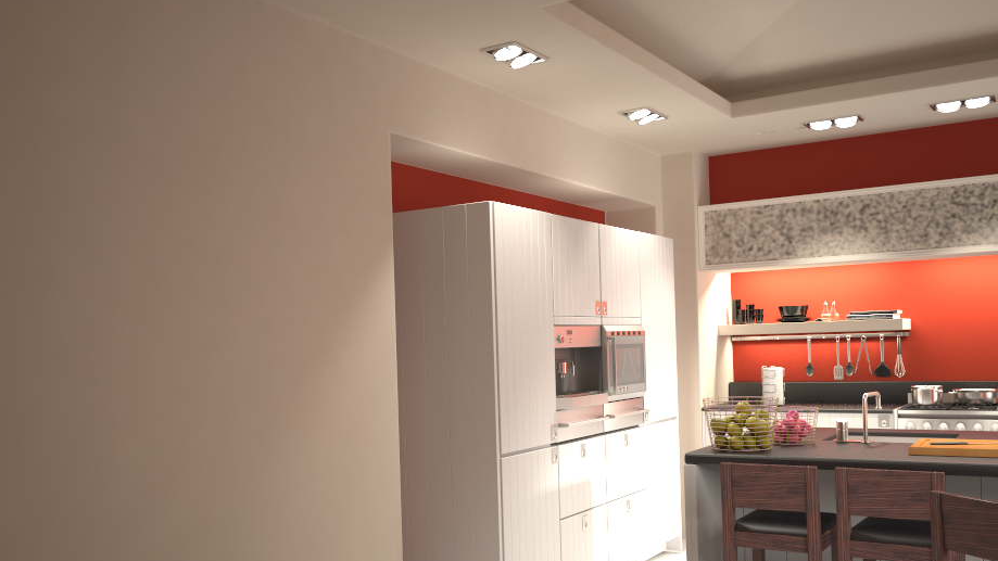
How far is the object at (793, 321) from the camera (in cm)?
768.6
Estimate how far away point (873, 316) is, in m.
7.287
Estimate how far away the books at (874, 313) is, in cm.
731.6
